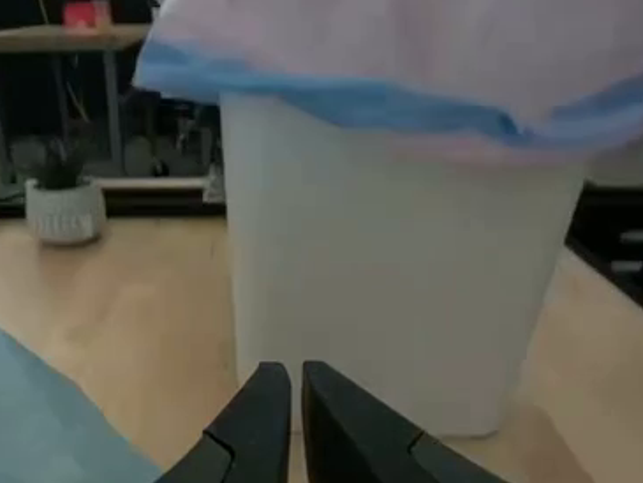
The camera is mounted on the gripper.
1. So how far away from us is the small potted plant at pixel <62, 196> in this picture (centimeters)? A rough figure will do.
It's 67 cm away.
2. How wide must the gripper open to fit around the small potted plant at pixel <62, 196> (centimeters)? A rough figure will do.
I'd say 9 cm.
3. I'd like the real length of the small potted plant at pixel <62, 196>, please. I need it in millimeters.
It's 121 mm long.
